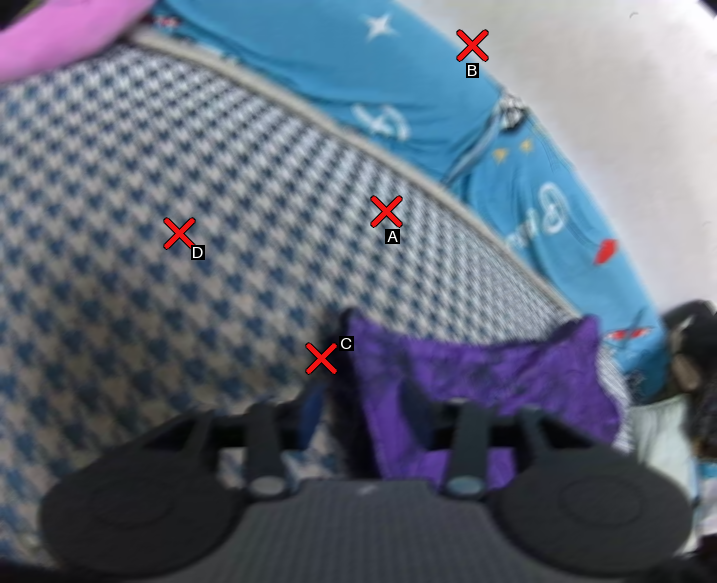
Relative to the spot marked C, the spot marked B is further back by 133 millimetres.
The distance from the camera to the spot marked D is 195 millimetres.
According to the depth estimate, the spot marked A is 339 millimetres from the camera.
